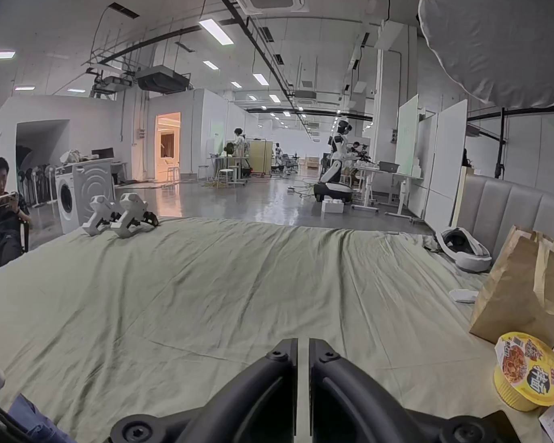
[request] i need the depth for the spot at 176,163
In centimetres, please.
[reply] Looks like 706 centimetres.
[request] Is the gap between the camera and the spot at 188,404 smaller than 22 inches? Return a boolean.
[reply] True
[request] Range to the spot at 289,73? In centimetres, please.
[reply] It's 677 centimetres away.
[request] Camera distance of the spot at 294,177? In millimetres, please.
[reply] Its depth is about 6650 millimetres.
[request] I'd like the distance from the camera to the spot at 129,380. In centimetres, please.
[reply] That's 25 centimetres.
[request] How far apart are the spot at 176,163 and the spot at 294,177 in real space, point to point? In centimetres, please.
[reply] Roughly 390 centimetres in a straight line.
